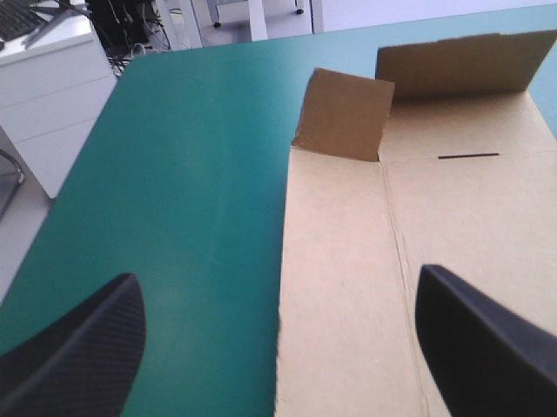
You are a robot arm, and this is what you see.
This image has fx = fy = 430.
Is the target, the brown box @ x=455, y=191, left or right of where the fingers are?
=> right
How far must the jaws travel forward to reach the level of the brown box, in millimeters?
=> 282
